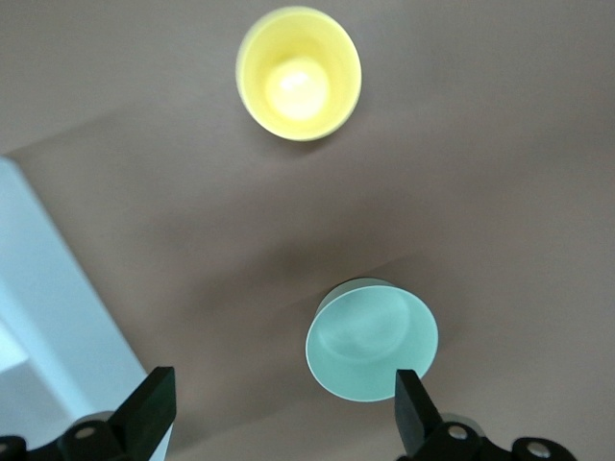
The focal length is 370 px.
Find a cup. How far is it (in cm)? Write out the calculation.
Position in the image: (372, 330)
Edge pixels: (343, 398), (398, 288)
Size in the image = √((398 − 343)² + (398 − 288)²) = 123 px
Real size ≈ 12.5 cm
Depth = focal length × real size / size in the image = 370 × 12.5 / 123 = 37.6 cm
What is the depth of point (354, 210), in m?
0.347
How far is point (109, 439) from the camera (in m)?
0.100
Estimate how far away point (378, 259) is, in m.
0.364
